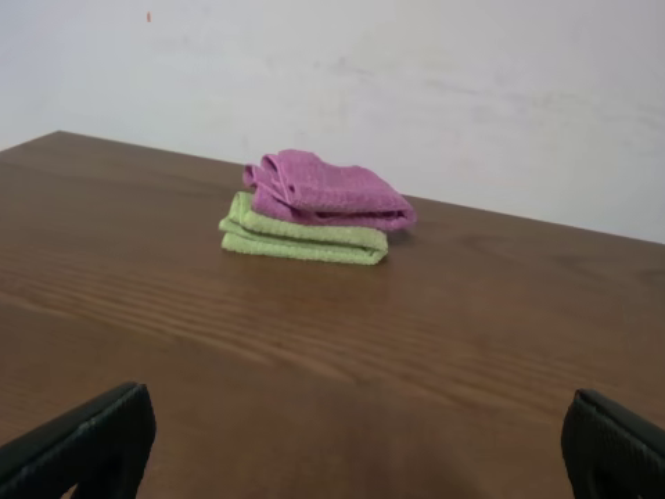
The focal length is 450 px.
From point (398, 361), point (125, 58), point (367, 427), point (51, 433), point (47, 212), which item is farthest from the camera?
point (125, 58)

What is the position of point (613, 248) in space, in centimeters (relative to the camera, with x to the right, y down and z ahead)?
(35.5, -0.1, 54.7)

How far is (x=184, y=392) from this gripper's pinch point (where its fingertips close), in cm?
23.7

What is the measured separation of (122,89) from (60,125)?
0.14 meters

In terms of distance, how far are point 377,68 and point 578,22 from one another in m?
0.24

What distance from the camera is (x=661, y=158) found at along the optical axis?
21.73 inches

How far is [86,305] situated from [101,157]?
329 millimetres

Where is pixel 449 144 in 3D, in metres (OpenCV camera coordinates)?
(0.160, -0.143, 0.606)

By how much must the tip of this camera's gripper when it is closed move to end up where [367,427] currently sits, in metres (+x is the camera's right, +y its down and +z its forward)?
(0.019, 0.082, 0.195)

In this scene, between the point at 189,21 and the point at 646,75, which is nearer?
the point at 646,75

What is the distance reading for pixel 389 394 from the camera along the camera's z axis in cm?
31.6

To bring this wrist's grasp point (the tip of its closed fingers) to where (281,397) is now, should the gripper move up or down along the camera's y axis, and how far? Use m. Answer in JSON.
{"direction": "down", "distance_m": 0.066}

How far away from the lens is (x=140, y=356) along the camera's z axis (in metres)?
0.33

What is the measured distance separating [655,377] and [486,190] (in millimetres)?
330

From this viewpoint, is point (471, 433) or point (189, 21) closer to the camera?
point (471, 433)

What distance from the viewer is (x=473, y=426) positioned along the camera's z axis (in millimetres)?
298

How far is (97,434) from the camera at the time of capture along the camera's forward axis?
0.08 metres

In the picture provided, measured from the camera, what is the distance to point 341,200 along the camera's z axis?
1.415 feet

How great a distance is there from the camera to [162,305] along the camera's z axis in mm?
374

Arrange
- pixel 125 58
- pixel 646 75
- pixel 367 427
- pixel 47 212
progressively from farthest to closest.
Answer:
pixel 125 58, pixel 646 75, pixel 47 212, pixel 367 427

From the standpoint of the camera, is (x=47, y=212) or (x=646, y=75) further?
(x=646, y=75)

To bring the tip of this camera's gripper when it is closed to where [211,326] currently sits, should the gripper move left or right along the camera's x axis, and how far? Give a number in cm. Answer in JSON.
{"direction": "left", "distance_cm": 9.8}

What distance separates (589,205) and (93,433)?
0.66 meters

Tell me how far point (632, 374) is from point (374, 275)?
9.27 inches

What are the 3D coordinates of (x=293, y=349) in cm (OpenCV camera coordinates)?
(-2.9, 7.7, 34.5)

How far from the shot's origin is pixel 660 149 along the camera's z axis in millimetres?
548

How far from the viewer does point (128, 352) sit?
32.8cm
